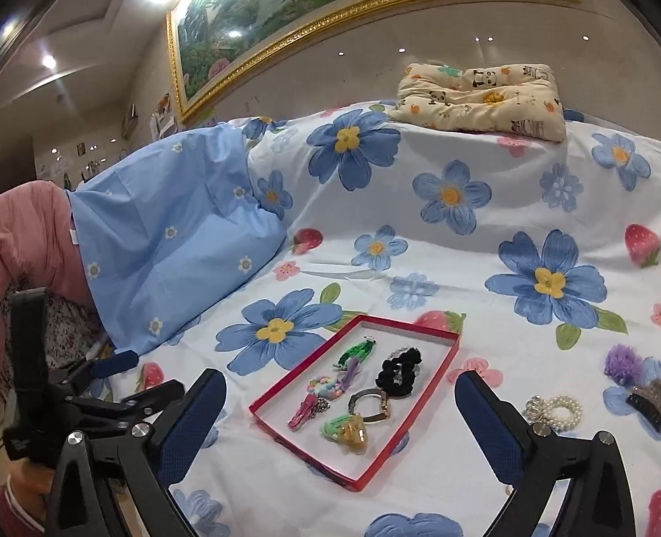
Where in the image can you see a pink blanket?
(12,235)

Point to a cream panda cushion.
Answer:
(480, 102)

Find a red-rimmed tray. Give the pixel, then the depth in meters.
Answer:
(401, 426), 0.274 meters

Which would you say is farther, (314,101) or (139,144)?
(139,144)

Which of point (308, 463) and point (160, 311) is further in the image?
point (160, 311)

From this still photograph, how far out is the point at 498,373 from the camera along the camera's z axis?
0.322 m

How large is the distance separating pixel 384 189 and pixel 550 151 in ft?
1.372

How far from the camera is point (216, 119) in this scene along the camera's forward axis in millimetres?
1246

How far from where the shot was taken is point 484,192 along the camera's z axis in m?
0.528

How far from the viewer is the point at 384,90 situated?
732mm

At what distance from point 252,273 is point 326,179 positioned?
1.120 ft

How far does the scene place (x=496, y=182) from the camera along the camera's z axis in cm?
50.7

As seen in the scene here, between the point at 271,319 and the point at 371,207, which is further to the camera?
the point at 371,207

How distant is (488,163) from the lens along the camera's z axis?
0.503m

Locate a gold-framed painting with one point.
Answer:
[288,12]

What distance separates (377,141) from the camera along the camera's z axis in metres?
0.611

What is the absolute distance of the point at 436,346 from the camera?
422 millimetres

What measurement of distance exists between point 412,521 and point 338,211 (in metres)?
0.701

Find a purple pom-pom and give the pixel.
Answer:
(622, 365)

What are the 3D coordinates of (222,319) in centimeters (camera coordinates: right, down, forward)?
(-27.1, 12.4, 64.4)

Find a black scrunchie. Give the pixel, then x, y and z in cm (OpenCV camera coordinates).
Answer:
(398, 371), at (10.2, 15.3, 38.1)

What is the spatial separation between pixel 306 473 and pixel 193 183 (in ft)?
3.043

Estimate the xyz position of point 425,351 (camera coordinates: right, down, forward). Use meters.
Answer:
(0.157, 0.136, 0.419)
